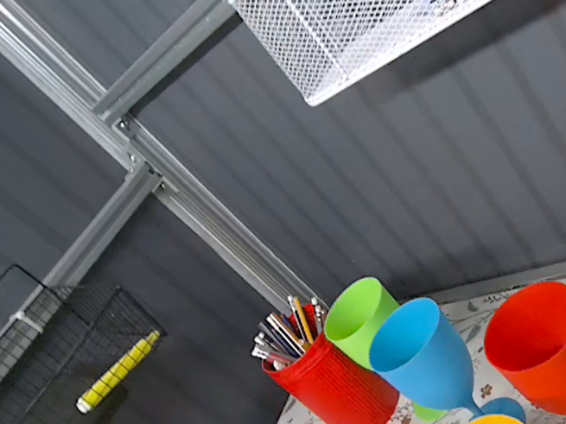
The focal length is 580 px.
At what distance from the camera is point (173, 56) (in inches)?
29.51

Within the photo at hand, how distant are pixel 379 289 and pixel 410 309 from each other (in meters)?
0.08

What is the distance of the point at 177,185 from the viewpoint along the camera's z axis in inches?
37.28

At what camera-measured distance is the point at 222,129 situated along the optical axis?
845 mm

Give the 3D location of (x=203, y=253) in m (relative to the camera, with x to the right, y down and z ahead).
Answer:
(-0.118, 0.068, 0.971)

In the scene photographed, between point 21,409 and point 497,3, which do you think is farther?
point 21,409

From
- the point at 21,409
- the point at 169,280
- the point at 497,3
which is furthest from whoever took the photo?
the point at 169,280

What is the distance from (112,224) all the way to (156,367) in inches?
7.86

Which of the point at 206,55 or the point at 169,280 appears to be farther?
the point at 169,280

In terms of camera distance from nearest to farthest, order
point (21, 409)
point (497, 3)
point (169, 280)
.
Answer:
1. point (497, 3)
2. point (21, 409)
3. point (169, 280)

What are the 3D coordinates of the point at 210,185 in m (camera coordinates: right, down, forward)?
(-0.103, -0.033, 0.951)

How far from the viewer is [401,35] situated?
45.3cm

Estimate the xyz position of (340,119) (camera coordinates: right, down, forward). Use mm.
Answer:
(75, -102, 728)

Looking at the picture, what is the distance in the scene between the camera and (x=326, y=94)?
1.725ft

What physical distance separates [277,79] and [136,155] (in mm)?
285

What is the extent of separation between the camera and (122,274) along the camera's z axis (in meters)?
0.88

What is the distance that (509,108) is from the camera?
0.60m

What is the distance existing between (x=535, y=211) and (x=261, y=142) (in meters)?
0.37

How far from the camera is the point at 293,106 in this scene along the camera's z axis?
0.75 metres

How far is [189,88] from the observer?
823mm

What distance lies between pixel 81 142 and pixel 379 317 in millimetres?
515

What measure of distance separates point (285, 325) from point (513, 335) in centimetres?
36.0
